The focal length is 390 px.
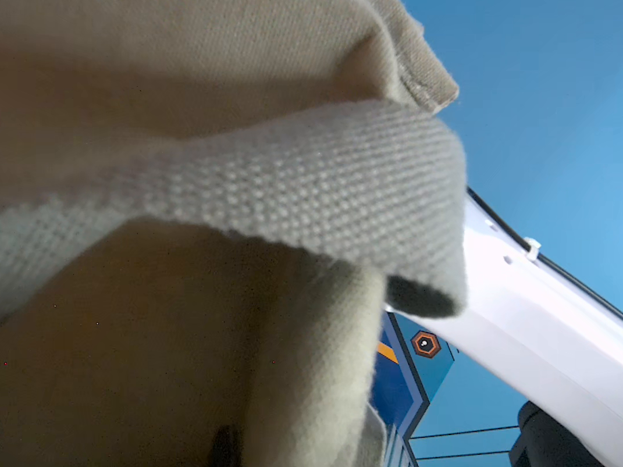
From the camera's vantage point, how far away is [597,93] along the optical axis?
1.940 ft

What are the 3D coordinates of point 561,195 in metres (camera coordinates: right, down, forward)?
(0.351, -0.052, 0.627)

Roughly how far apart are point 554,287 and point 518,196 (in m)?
0.477

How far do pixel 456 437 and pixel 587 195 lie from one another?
426 millimetres

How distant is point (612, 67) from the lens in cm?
58.1

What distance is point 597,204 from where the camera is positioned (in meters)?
0.615

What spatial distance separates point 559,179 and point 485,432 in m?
0.407

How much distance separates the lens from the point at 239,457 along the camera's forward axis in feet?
0.245

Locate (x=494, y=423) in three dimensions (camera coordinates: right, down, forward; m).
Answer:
(0.296, 0.297, 0.718)

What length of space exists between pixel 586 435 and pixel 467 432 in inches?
22.43

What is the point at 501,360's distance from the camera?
0.215 meters

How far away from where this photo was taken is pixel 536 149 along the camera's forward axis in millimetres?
626

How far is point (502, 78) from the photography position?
0.624m

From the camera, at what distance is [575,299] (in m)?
0.220

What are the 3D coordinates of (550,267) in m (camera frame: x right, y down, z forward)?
(0.128, 0.017, 0.239)

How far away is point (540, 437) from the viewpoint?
0.286m

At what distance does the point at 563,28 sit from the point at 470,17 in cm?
11.7
